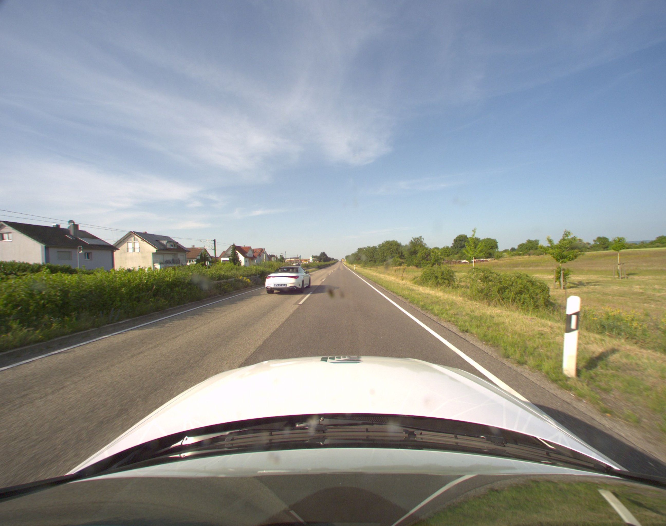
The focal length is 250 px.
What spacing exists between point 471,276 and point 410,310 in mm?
6594

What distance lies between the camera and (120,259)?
5541 centimetres

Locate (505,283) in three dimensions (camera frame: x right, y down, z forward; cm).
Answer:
(802, 103, 1191)

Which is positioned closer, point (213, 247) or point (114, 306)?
point (114, 306)

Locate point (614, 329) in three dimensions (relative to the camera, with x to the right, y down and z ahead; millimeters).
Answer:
(7229, 1763, 6498)

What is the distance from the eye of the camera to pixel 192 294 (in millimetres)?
9441

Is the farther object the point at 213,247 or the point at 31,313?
the point at 213,247

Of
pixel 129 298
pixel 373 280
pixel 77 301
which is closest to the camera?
pixel 77 301

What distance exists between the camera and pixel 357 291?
520 inches

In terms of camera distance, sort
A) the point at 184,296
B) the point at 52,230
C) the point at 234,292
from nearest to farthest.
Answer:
1. the point at 184,296
2. the point at 234,292
3. the point at 52,230

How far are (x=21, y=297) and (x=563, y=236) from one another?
83.6 ft

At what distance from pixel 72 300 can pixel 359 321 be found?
270 inches

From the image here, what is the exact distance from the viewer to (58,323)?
5356 mm

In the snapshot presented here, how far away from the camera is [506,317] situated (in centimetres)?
702

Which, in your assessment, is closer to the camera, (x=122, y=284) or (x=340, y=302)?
(x=122, y=284)

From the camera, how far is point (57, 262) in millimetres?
36131

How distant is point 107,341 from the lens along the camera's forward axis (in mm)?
5049

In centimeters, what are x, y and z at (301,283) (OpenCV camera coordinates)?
(-180, 109, 1229)

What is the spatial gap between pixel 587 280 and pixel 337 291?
2424 centimetres

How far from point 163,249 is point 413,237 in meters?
57.0

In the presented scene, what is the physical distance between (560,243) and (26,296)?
25383mm

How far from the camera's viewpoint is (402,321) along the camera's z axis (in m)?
6.39

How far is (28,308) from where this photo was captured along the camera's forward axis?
5116 mm
